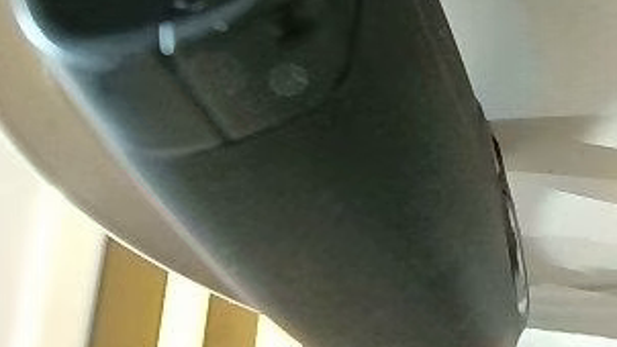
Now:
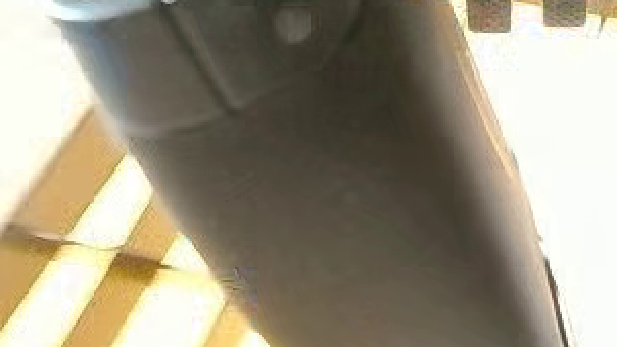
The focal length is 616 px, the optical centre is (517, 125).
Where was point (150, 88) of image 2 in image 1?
on the gripper
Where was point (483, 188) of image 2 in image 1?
moved
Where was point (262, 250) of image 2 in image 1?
on the gripper
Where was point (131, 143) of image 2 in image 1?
on the gripper
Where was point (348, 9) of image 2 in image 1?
on the gripper
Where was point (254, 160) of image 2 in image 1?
on the gripper
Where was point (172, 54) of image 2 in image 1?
on the gripper
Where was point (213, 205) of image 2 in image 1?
on the gripper
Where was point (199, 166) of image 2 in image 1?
on the gripper
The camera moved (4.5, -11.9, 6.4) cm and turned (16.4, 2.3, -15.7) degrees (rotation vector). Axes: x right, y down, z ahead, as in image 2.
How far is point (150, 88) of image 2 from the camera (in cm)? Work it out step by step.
Same point in image 1: it moves with the camera, so can't triangulate
Depth ≈ 5.2 cm
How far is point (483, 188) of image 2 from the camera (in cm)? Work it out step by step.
Same point in image 1: it moved, so can't triangulate
Depth ≈ 7.2 cm
